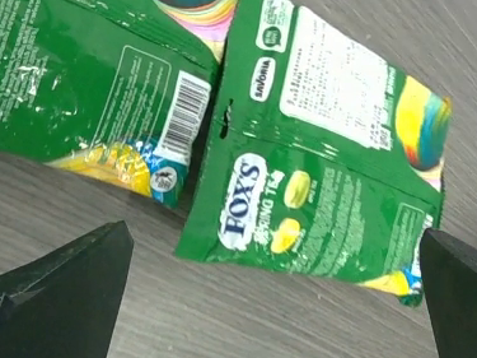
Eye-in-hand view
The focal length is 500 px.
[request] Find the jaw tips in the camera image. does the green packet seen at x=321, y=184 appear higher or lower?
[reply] higher
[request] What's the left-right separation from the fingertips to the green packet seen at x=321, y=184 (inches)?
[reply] right 0.9 inches
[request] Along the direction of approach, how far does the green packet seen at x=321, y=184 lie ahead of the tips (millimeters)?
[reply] 71 millimeters
